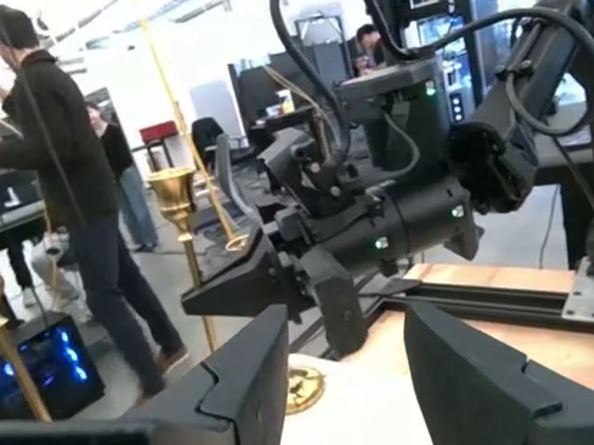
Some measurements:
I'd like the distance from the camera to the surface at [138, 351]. 2237 mm
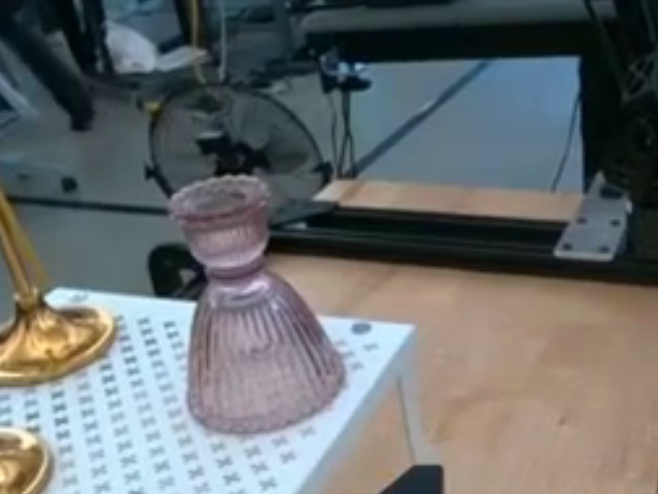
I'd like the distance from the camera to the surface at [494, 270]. 733 mm
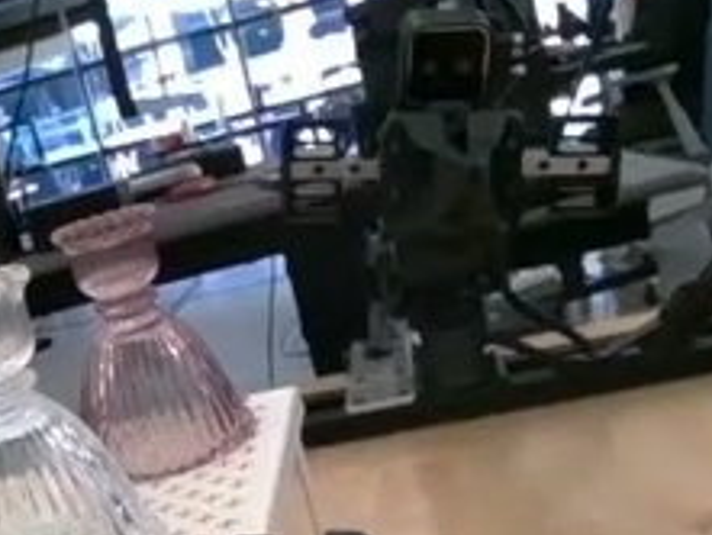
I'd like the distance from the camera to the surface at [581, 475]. 627 mm
